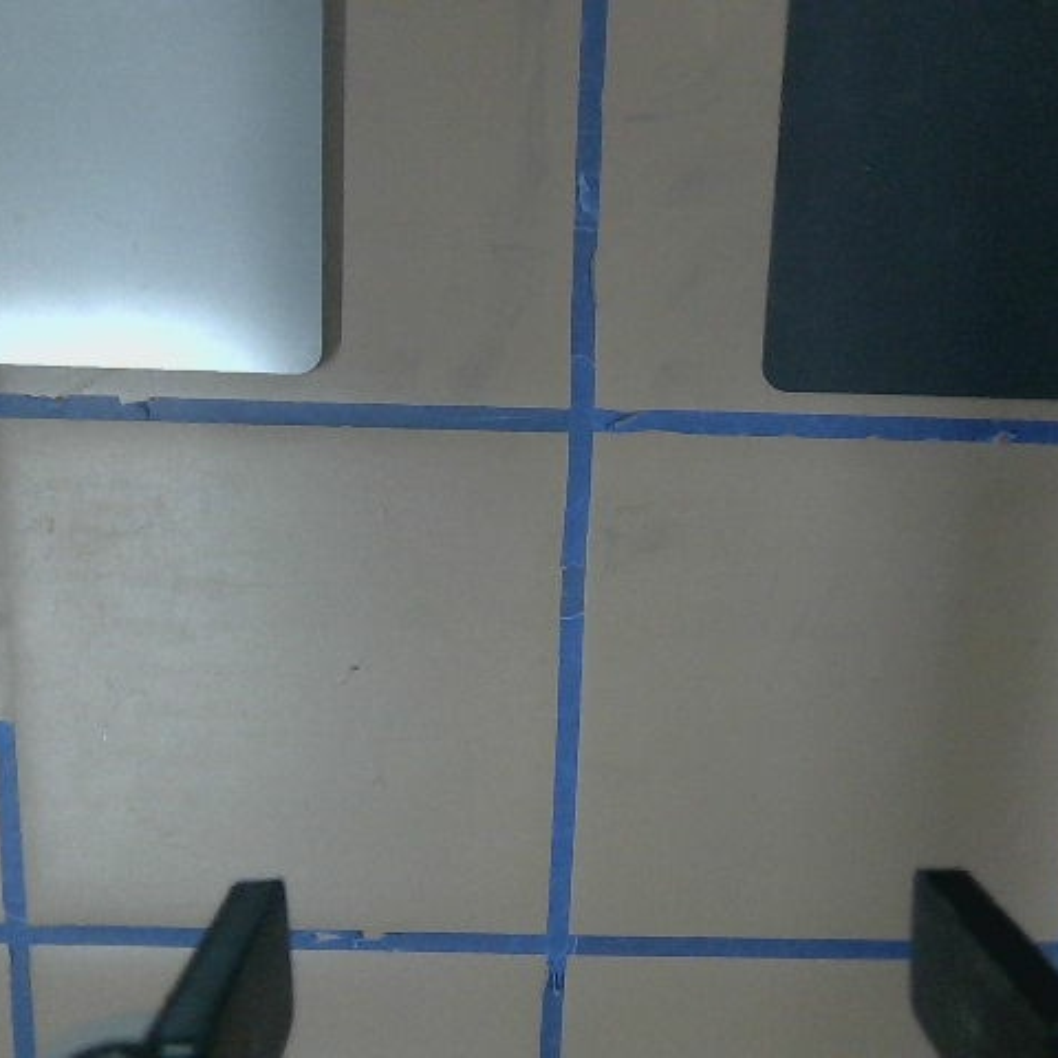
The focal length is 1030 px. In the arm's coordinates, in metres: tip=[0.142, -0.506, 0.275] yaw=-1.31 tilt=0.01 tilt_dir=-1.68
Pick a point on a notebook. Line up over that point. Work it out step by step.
Notebook: pixel (76, 179)
Spot straight below the gripper: (540, 588)
Gap right in the image: about -0.179 m
Gap up in the image: about 0.169 m
Image right, in the arm's axes = (cos(yaw), sin(yaw)) = (cos(-1.31), sin(-1.31)) = (0.258, -0.966)
Image up, in the arm's axes = (-sin(yaw), cos(yaw)) = (0.966, 0.258)
Move = gap right * image right + gap up * image up = -0.179 * (0.258, -0.966) + 0.169 * (0.966, 0.258) = (0.117, 0.217) m
New position = tip + move = (0.142, -0.506) + (0.117, 0.217) = (0.259, -0.289) m
Length of the move = sqrt(0.117^2 + 0.217^2) = 0.247 m
Lined up to begin with (within 0.02 m)? 0.247 >= 0.02, so no
